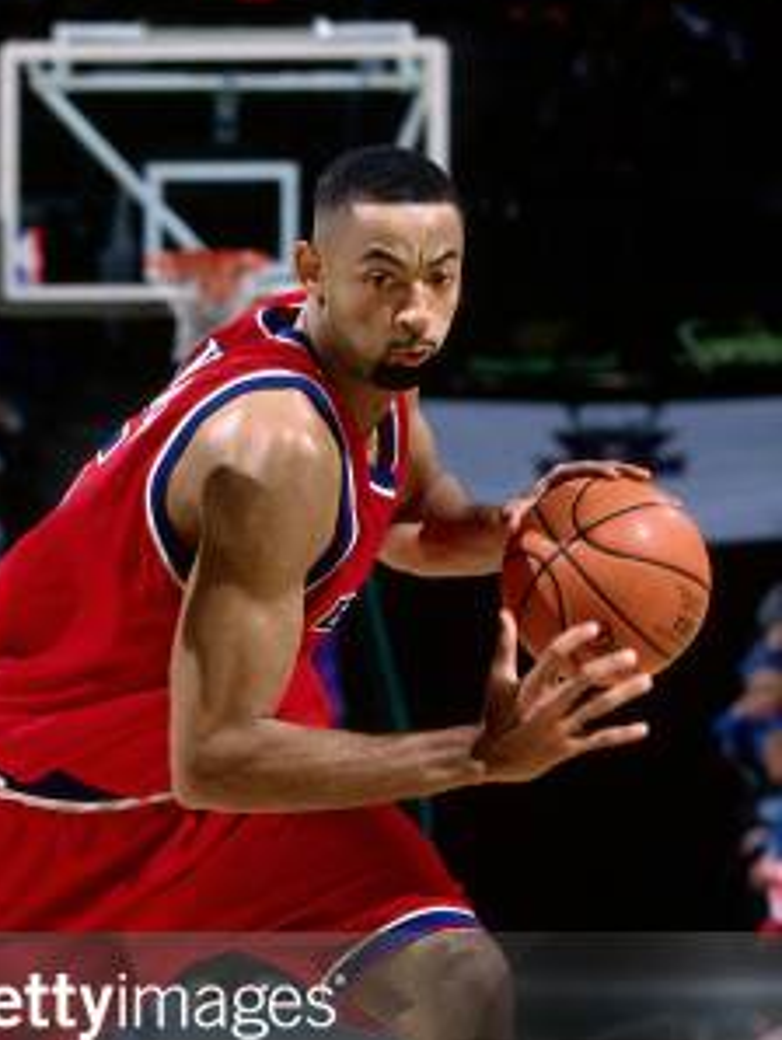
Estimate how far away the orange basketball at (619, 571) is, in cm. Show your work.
Edges: (501, 573), (713, 573)
Physical size ≈ 29.0 cm
Size in the image = 713 - 501 = 212 px
Focal length ≈ 6850 px
Depth = focal length · physical size / size in the image = 6850 · 29.0 / 212 = 937.0 cm
